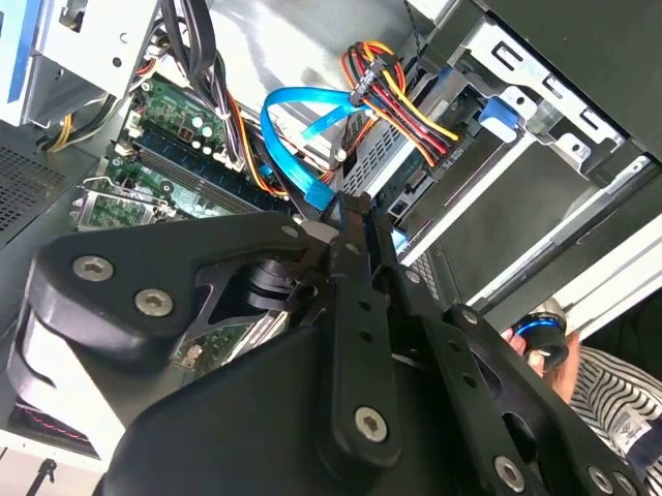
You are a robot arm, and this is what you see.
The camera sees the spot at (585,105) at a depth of 16 cm.
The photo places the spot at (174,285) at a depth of 8 cm.
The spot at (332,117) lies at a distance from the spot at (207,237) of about 19 cm.
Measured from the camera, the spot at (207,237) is 9 cm away.
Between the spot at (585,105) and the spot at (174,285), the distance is 16 cm.
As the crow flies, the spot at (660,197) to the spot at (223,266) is 19 cm.
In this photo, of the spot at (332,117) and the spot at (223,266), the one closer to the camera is the spot at (223,266).
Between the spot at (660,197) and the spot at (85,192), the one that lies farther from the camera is the spot at (85,192).
